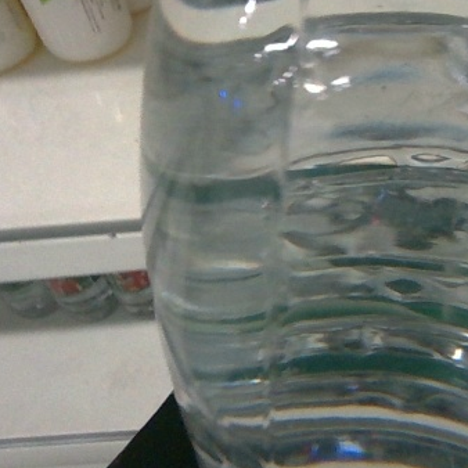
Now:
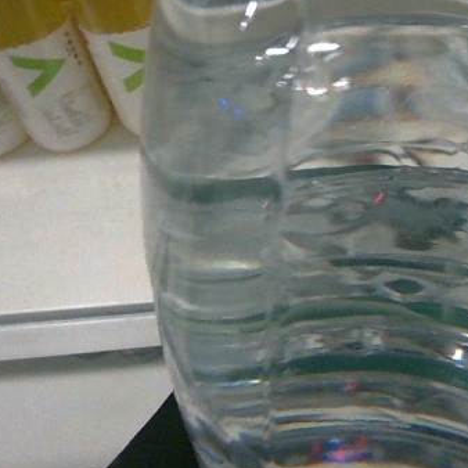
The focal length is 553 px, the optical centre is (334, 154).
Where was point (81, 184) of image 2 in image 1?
out of view
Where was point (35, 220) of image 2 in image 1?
out of view
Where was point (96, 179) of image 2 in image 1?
[14, 106]
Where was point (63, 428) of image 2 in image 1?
[1, 391]
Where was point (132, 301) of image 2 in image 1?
[27, 227]
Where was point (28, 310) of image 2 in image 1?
out of view
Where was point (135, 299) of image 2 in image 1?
[30, 225]
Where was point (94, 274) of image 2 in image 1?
out of view
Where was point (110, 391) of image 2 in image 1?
[54, 353]
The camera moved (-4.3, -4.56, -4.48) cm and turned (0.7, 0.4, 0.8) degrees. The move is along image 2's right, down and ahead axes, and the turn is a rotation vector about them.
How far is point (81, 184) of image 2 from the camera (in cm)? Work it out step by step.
Same point in image 1: out of view, so can't triangulate
Depth by eye ≈ 42.8 cm
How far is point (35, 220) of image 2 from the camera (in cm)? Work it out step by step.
Same point in image 1: out of view, so can't triangulate
Depth by eye ≈ 40.5 cm
